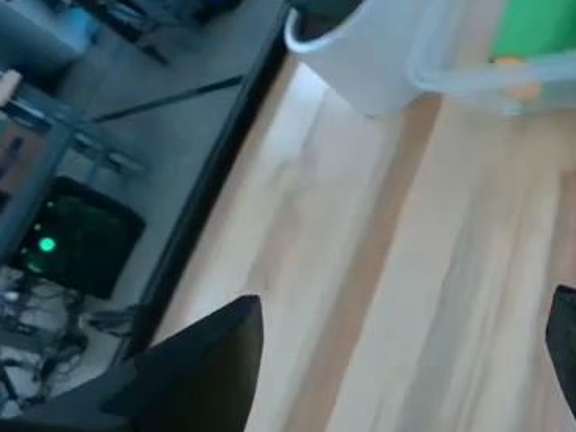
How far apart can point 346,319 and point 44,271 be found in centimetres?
271.8

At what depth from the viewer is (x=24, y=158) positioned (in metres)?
3.164

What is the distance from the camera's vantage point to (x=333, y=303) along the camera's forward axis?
0.317 metres

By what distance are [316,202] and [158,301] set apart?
18.2 cm

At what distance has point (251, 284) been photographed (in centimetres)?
39.1

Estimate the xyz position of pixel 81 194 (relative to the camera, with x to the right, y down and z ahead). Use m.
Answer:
(-1.060, -0.108, 2.809)

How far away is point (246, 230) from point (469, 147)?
0.204 metres

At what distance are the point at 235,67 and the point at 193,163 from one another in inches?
25.50

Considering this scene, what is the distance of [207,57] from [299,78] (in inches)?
122.73

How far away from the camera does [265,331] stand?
353mm

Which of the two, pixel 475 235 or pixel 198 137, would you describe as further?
pixel 198 137

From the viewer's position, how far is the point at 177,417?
70mm

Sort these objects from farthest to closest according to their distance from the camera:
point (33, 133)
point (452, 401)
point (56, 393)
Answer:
point (33, 133), point (56, 393), point (452, 401)

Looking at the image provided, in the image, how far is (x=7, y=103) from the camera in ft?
9.027

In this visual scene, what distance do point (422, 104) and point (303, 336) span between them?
0.173 metres

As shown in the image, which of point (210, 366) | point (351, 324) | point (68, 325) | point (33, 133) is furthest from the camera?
point (33, 133)

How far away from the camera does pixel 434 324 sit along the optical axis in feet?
0.836

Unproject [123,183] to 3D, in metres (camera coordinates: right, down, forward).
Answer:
(-1.025, -0.202, 3.400)

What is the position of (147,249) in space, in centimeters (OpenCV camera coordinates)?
(-70.6, 17.6, 272.0)

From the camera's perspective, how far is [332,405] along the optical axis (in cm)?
28.1

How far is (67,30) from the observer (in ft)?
16.314

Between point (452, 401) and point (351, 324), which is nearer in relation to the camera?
point (452, 401)

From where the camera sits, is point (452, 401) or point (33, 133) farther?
point (33, 133)
